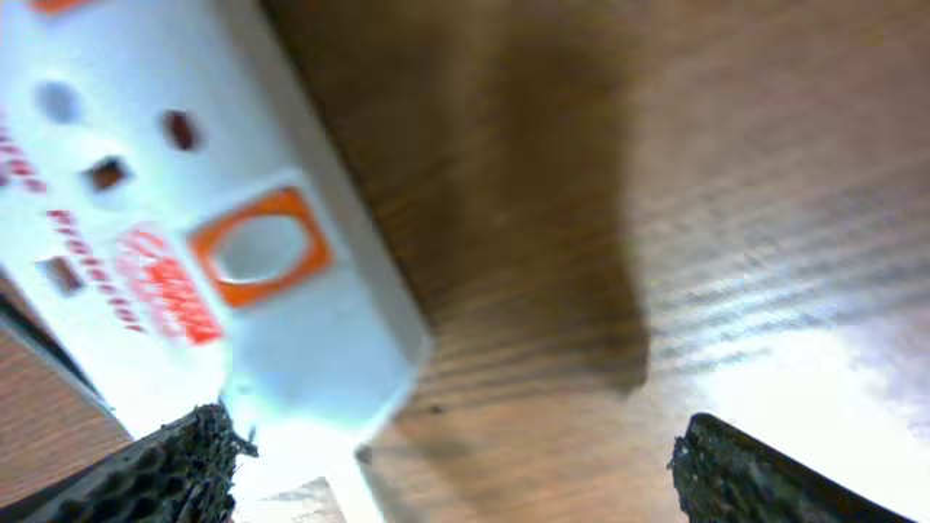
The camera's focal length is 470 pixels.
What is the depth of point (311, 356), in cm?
8.7
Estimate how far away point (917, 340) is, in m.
0.10
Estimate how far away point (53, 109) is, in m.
0.08
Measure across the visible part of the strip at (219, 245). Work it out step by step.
Physical span ~ 6.7 cm
Edge pixels: (51, 333), (347, 179)
Span in the image = sqrt((347 - 51)**2 + (333 - 179)**2) = 334 px
